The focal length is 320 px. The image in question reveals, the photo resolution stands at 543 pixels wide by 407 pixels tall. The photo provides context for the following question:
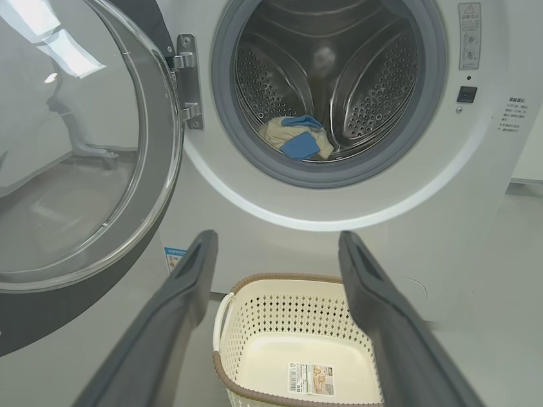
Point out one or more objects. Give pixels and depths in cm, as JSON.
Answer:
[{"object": "basket", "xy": [252, 317], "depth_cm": 61.1}]

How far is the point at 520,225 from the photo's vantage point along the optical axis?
98.5cm

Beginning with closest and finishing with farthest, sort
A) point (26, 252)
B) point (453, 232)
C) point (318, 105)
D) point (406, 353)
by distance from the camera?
point (406, 353), point (26, 252), point (453, 232), point (318, 105)

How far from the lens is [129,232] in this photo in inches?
13.38

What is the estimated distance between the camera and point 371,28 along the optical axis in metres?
0.67

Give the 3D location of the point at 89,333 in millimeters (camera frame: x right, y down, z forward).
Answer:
(-374, 268, 659)

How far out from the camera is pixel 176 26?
432 mm

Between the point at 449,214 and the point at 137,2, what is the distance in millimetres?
521

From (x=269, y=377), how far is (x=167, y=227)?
0.34 meters

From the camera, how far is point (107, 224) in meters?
0.38

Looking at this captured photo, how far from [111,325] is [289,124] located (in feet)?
1.82

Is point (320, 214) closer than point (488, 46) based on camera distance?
No

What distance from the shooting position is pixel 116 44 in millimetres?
310

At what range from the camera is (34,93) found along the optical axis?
0.877 ft

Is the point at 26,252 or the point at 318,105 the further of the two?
the point at 318,105

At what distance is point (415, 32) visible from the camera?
0.39 m

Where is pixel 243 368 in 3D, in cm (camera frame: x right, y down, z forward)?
(-5.0, 29.9, 58.0)

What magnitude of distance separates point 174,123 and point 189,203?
25.3 centimetres
